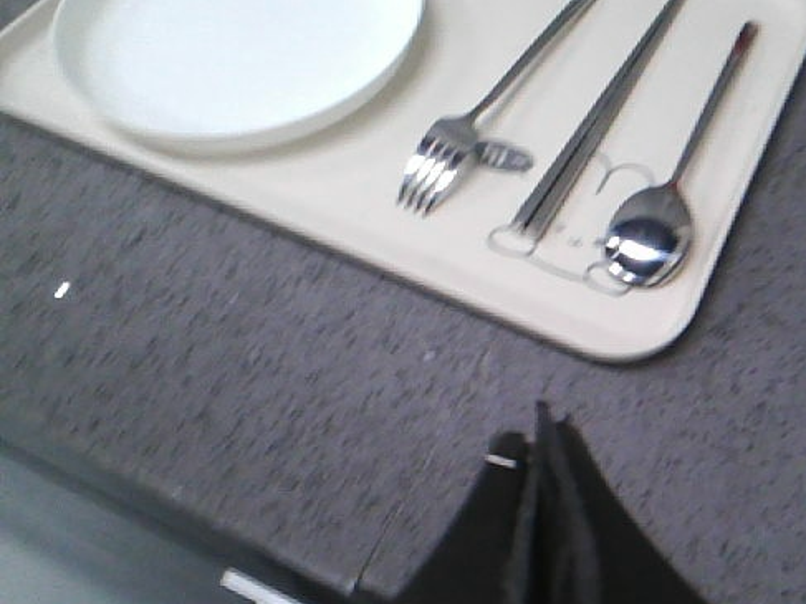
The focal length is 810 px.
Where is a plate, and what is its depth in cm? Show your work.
Pixel: (234, 27)
Edges: (53, 25), (417, 25)
Size in the image = 417 - 53 = 364 px
Actual size ≈ 18.4 cm
Depth = focal length · actual size / size in the image = 810 · 18.4 / 364 = 40.9 cm
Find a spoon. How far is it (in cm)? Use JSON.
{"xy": [649, 230], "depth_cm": 35.8}
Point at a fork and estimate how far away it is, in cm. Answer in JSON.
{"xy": [450, 148], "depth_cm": 37.7}
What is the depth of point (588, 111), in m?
0.411
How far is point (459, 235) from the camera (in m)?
0.363
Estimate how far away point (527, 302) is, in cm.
34.3
